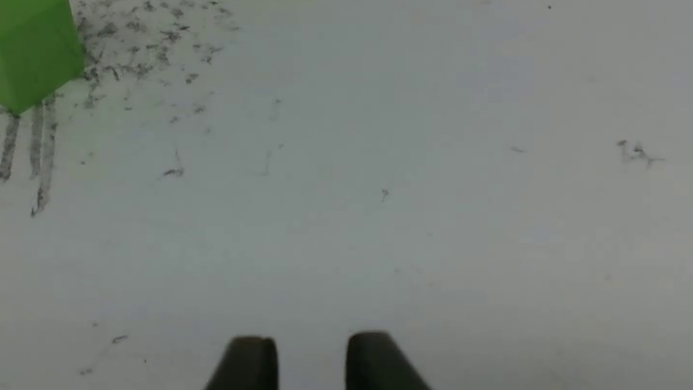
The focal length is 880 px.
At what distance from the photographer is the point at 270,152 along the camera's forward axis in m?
0.30

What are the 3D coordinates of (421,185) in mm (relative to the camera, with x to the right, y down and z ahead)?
(25, -3, 295)

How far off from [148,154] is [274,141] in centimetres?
4.4

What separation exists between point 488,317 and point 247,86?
129mm

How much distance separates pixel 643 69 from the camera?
343mm

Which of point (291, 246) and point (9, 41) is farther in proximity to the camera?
point (9, 41)

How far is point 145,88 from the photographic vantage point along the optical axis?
32.7 cm

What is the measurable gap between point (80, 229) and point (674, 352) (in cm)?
17.9

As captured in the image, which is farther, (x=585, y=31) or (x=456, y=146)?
(x=585, y=31)

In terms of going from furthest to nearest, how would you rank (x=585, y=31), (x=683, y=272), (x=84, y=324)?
(x=585, y=31) > (x=683, y=272) > (x=84, y=324)

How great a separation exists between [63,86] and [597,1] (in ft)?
0.72

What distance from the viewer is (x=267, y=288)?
26.3 centimetres

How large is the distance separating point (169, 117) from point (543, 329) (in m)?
0.15

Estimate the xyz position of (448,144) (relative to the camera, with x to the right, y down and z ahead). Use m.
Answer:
(0.035, -0.018, 0.310)

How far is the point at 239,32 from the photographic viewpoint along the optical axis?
353mm

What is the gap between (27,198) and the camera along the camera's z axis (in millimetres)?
284

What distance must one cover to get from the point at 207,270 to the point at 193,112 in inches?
2.96

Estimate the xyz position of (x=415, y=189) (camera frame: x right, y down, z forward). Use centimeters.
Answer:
(2.3, -0.2, 29.4)

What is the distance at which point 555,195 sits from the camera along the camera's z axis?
0.29 metres

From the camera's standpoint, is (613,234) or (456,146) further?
(456,146)

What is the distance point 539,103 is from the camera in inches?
12.86

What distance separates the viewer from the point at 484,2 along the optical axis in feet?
1.22

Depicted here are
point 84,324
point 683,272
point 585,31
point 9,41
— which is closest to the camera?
point 84,324
